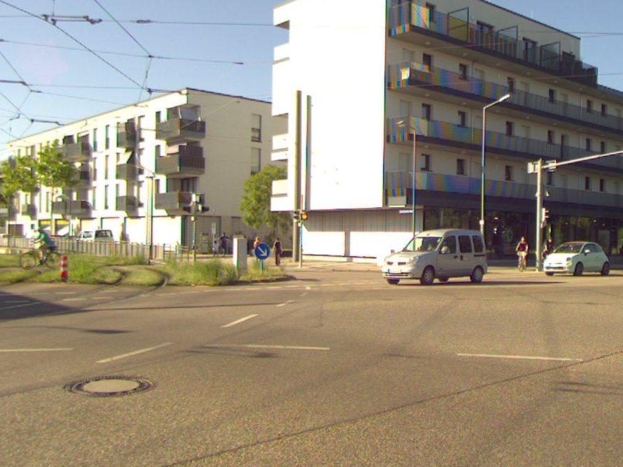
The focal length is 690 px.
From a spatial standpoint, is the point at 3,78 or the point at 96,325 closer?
the point at 96,325

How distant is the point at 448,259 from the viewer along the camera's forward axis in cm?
2214

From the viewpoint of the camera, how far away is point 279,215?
175 ft

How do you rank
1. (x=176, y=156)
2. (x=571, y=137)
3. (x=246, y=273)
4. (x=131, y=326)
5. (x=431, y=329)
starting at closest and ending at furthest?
(x=431, y=329)
(x=131, y=326)
(x=246, y=273)
(x=571, y=137)
(x=176, y=156)

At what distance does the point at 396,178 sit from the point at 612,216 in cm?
2222

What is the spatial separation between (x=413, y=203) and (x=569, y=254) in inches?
446

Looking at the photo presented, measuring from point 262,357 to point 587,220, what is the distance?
47620 millimetres

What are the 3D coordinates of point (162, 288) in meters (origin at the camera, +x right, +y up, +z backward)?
(-3.89, -1.41, -18.85)

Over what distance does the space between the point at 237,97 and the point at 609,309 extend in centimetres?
5290

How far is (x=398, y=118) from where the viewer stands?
36.3 metres

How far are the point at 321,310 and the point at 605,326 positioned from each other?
14.5ft

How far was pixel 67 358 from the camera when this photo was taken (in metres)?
7.62

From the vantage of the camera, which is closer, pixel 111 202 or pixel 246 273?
pixel 246 273

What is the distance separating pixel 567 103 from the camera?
5096cm

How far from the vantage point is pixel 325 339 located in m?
8.65

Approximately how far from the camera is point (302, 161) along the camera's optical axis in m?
44.5

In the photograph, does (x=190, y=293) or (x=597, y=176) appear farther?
(x=597, y=176)

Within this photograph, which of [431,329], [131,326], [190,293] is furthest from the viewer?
[190,293]

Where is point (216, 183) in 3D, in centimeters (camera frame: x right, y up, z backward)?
(-799, 409, -6089)

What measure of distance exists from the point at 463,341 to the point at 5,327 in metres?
6.88

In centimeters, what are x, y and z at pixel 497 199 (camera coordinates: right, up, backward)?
(1179, 208, -4316)

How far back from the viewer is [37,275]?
2269cm

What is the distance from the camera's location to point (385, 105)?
128ft
